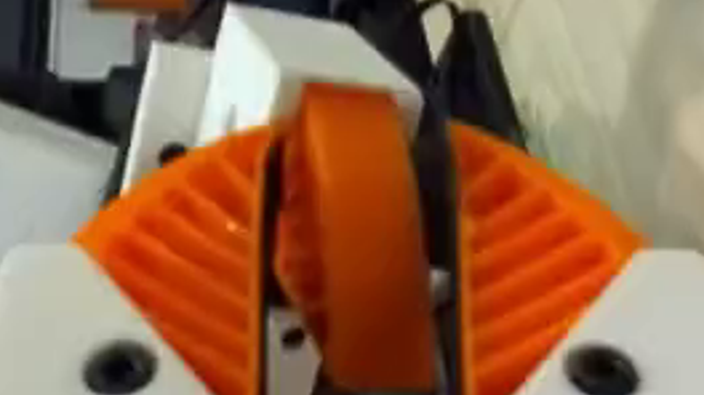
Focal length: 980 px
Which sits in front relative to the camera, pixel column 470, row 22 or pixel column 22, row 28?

pixel column 470, row 22

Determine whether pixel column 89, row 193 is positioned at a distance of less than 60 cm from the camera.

yes

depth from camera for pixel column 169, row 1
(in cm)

~194.7 cm

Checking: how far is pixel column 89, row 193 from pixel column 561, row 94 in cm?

~21.9 cm

